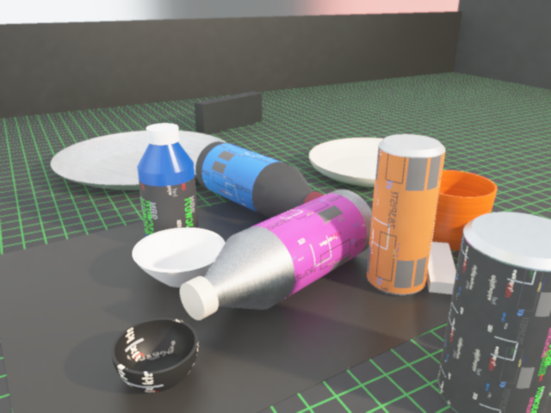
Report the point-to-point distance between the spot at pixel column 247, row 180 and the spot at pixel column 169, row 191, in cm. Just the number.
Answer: 11.1
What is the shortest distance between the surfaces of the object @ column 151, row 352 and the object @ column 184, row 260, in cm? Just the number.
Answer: 5.6
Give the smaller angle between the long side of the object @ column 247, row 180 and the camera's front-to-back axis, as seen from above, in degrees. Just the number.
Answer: 43
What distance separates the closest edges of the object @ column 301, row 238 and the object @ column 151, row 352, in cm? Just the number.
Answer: 1.2
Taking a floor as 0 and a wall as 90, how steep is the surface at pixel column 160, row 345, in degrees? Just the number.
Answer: 57
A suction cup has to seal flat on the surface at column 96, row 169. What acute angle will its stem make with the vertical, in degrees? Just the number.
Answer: 0
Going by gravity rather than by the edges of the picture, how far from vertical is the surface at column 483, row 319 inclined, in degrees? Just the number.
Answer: 0
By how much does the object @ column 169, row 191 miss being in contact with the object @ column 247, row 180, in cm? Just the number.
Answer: 6.4
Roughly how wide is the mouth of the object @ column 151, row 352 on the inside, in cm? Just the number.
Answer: 5.4
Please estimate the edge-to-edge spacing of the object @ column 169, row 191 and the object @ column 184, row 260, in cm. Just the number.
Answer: 0.6
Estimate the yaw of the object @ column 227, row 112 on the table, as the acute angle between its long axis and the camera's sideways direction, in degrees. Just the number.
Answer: 45
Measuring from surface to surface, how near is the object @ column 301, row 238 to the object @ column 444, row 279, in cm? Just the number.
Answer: 5.3
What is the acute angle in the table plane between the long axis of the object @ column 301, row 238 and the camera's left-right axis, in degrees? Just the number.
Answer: 46
